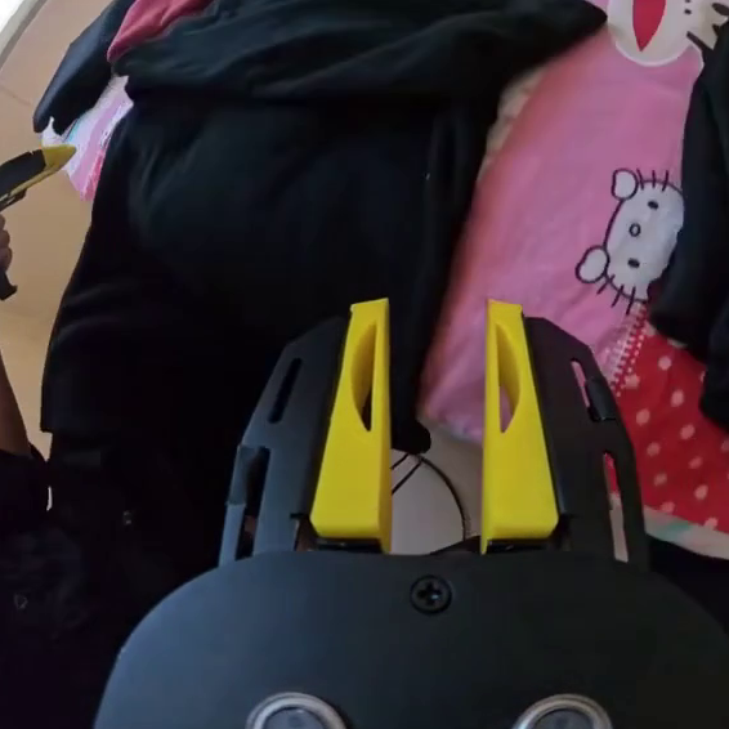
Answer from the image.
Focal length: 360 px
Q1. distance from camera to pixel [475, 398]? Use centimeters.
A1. Looking through the camera, pixel [475, 398] is about 21.4 centimeters away.

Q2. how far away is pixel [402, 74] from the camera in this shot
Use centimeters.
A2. The range from the camera to pixel [402, 74] is 20.6 centimeters.

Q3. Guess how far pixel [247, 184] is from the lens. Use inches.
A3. Measured from the camera, pixel [247, 184] is 10.9 inches away.

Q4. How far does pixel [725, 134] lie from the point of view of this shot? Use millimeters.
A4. Pixel [725, 134] lies at roughly 118 millimeters from the camera.

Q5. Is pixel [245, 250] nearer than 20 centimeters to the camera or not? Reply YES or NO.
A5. NO.

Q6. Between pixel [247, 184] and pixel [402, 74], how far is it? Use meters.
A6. A string stretched from pixel [402, 74] to pixel [247, 184] would measure 0.154 meters.

